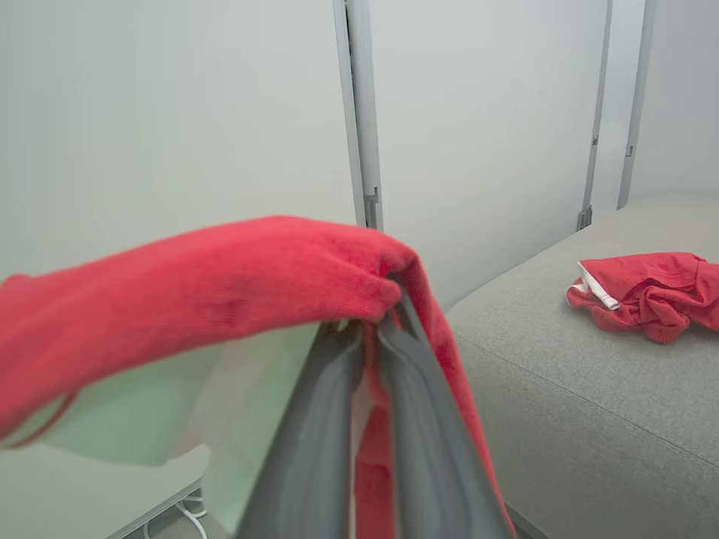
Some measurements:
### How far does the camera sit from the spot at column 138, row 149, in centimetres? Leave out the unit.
49

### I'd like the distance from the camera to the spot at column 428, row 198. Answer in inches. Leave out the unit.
34

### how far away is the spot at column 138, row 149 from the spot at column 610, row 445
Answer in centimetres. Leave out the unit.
67

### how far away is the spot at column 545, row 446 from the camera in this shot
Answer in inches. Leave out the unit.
17

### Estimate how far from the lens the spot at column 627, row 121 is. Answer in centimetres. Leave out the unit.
126

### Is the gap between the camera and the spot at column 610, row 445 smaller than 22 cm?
no

